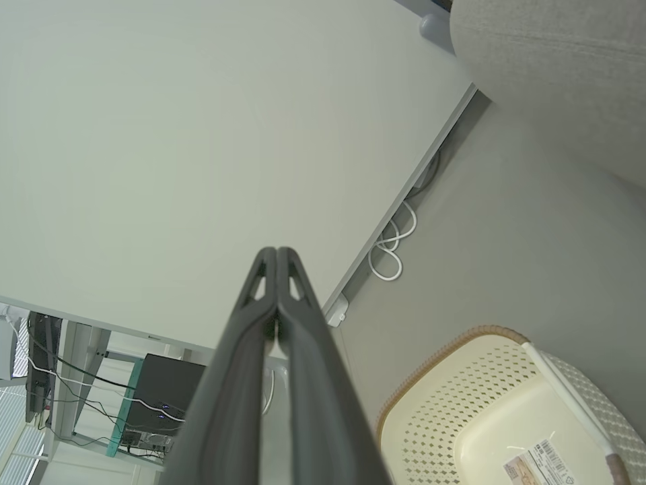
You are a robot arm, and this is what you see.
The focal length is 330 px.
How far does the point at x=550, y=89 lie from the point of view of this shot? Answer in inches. 10.7 in
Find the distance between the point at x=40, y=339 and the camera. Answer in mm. 965 mm
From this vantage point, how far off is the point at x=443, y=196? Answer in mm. 809 mm
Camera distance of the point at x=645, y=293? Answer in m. 0.435 m
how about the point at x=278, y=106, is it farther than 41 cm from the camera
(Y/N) Y
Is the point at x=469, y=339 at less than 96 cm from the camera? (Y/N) Y
